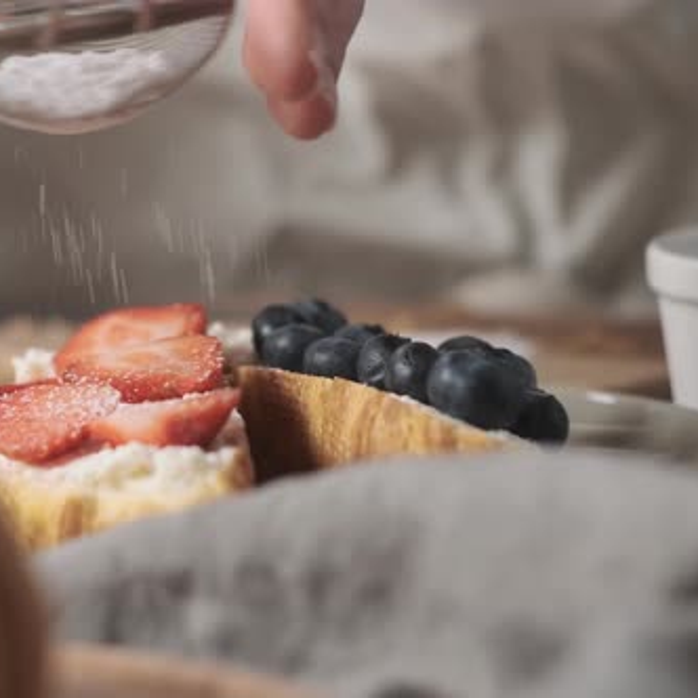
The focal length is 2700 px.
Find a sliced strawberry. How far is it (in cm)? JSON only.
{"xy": [154, 368], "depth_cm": 49.5}
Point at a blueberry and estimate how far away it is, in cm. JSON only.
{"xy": [476, 389], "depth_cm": 47.8}
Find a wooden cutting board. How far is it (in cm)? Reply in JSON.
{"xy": [543, 337], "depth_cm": 73.9}
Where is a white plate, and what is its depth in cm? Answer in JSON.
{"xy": [678, 436], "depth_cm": 52.0}
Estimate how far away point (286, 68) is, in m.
0.56
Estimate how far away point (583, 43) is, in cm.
82.1
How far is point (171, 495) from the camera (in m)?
0.45
